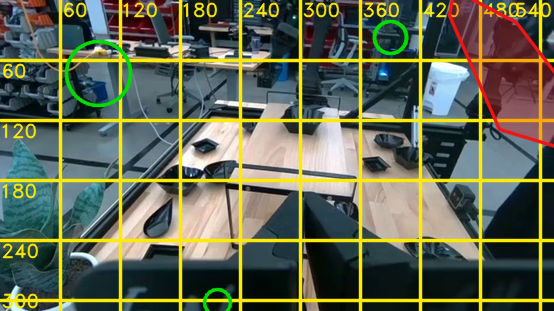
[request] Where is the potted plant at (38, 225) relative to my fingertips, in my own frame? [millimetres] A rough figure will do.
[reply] 301mm to the left, then 134mm down, then 189mm forward.
